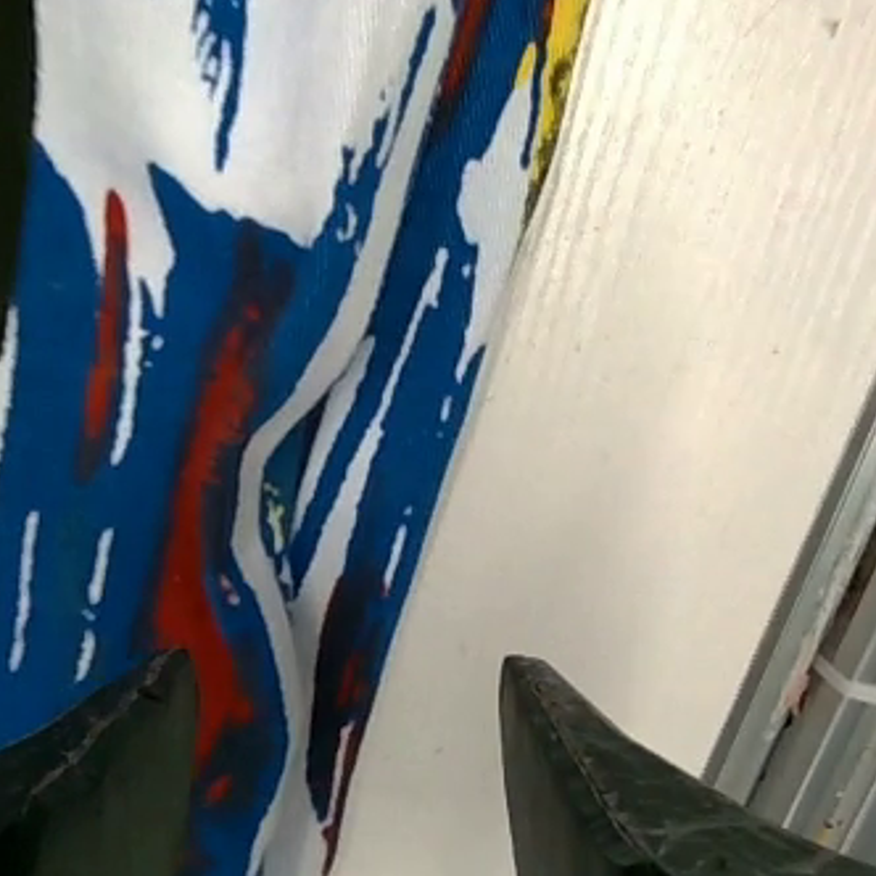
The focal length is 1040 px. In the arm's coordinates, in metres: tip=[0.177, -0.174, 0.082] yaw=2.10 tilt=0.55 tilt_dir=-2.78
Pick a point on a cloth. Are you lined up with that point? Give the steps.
Cloth: at (27, 278)
Where the gripper would land: (324, 538)
Error right in the image ≈ -0.052 m
Error up in the image ≈ 0.051 m
Image right, in the arm's axes = (cos(yaw), sin(yaw)) = (cos(2.10), sin(2.10)) = (-0.505, 0.863)
Image up, in the arm's axes = (-sin(yaw), cos(yaw)) = (-0.863, -0.505)
Move = error right * image right + error up * image up = -0.052 * (-0.505, 0.863) + 0.051 * (-0.863, -0.505) = (-0.018, -0.071) m
Goal = tip + move = (0.177, -0.174) + (-0.018, -0.071) = (0.159, -0.245) m
Distance to move = sqrt((-0.018)^2 + (-0.071)^2) = 0.073 m
Lined up (within 0.02 m)? 0.073 >= 0.02, so no
